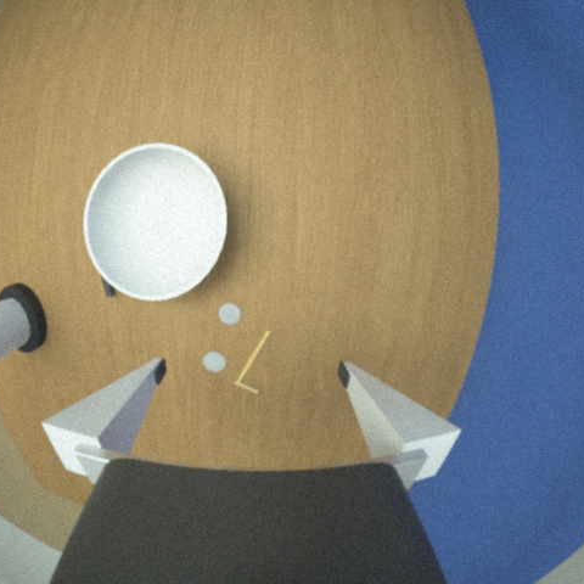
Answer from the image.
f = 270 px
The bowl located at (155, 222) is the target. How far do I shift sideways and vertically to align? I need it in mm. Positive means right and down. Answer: (-89, -86)
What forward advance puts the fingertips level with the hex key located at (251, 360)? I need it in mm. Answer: 92
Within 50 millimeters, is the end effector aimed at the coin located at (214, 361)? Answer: No.
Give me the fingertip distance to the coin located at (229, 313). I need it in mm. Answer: 99
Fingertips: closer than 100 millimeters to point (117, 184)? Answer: No.
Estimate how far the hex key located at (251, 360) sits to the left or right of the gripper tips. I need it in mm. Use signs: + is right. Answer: -2
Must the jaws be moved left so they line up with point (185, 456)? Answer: Yes.
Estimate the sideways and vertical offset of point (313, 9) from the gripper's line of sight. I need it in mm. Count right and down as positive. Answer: (+62, -326)
